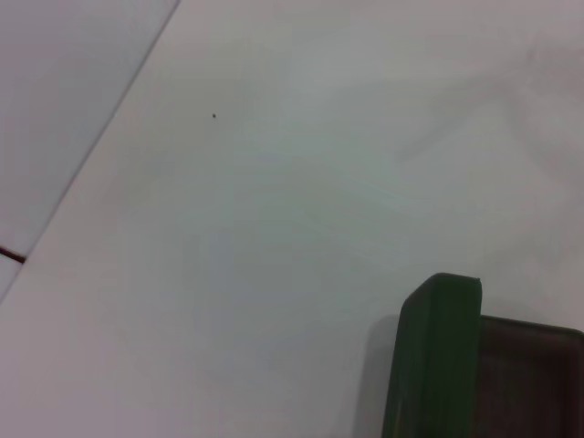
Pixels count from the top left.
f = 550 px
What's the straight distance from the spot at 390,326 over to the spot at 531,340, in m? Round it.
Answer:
I get 0.06 meters.
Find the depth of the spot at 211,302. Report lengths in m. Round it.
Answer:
About 0.30 meters.
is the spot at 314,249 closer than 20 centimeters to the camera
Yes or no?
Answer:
no
